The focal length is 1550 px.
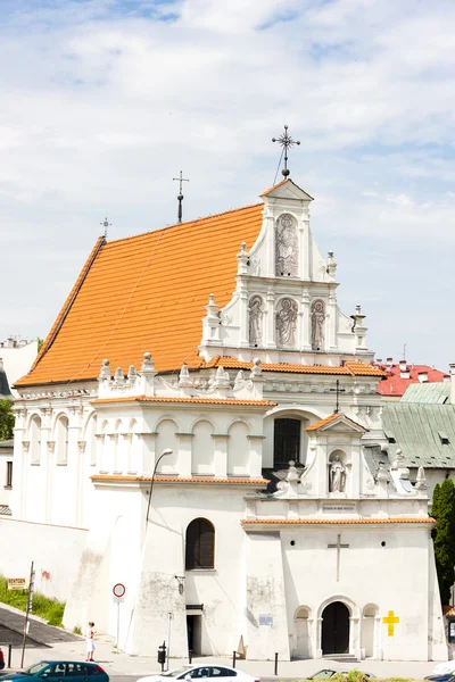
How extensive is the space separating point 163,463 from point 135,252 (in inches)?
750

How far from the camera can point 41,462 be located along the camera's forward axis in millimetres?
72875

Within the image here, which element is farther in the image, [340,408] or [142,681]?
[340,408]

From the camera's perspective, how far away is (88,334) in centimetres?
7162

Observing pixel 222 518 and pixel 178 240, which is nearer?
pixel 222 518

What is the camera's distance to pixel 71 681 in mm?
44250

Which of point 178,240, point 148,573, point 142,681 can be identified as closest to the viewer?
point 142,681

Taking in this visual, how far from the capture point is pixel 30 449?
74438 millimetres

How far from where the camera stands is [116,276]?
73125mm

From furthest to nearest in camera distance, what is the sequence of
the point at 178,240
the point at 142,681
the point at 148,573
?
the point at 178,240 > the point at 148,573 > the point at 142,681

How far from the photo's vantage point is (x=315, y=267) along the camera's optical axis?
6281cm

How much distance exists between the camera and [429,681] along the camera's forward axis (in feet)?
147

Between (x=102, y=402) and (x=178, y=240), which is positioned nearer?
(x=102, y=402)

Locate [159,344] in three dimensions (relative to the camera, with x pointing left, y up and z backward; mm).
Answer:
(2775, -163, -63531)

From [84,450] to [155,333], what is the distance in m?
6.84

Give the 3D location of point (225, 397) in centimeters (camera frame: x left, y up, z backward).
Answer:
(6, -207, -5709)

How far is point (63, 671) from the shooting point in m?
44.4

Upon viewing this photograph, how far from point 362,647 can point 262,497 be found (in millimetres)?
6799

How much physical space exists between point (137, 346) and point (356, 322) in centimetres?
927

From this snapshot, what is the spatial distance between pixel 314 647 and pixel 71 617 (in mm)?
9339

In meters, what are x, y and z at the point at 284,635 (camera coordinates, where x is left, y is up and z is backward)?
(-2.06, -10.58, -55.53)

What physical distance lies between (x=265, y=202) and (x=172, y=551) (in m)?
15.0

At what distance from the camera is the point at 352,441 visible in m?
59.2
